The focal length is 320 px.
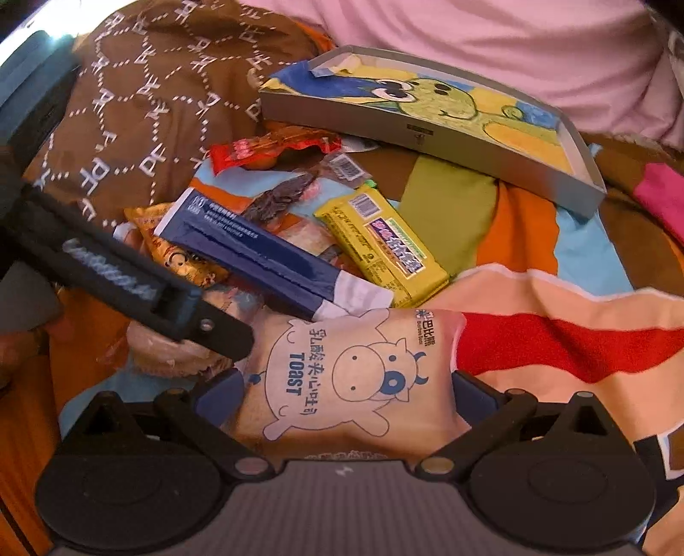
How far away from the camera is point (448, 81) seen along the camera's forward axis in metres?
0.369

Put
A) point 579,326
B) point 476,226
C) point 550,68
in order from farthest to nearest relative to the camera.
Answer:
point 550,68 > point 476,226 > point 579,326

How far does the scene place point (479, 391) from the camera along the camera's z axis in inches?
3.63

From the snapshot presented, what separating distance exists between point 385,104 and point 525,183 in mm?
167

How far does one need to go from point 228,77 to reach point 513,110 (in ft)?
1.224

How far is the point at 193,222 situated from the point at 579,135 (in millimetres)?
433

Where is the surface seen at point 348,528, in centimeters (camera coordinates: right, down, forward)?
(0.0, 3.6, 4.0)

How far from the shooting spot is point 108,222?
188 mm

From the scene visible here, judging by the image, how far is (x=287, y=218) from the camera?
0.710 feet

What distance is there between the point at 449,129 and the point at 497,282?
5.06 inches

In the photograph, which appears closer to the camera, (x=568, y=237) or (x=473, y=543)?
(x=473, y=543)

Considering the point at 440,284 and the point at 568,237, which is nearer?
the point at 440,284

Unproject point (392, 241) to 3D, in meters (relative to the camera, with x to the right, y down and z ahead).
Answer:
(0.029, -0.034, 0.192)

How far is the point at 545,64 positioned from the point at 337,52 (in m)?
0.319

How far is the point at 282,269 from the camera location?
180 millimetres

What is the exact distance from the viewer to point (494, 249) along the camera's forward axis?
222 mm

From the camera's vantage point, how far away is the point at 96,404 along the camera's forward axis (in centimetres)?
6.3

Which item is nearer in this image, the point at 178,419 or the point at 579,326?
the point at 178,419

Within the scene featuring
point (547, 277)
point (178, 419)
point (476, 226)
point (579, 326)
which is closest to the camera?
point (178, 419)

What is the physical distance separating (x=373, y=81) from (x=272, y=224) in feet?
0.922

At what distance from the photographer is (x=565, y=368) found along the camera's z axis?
0.524ft

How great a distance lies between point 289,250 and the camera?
0.183m

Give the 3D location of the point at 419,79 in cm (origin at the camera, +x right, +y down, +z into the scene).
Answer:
(10.6, -31.3, 36.8)
